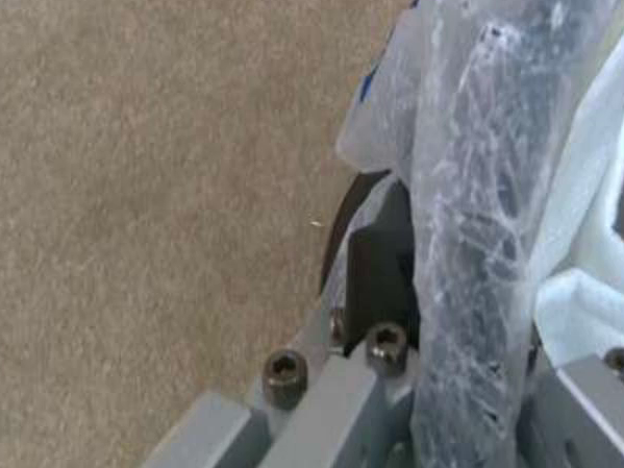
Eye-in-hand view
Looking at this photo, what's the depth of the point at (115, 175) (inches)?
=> The camera is separated from the point at (115, 175) by 14.4 in.
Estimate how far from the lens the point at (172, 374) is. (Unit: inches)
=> From where the picture was taken, the point at (172, 374) is about 13.6 in away.
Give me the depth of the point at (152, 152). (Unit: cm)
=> The range from the camera to the point at (152, 152) is 36.8 cm.
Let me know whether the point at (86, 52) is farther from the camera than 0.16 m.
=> Yes.
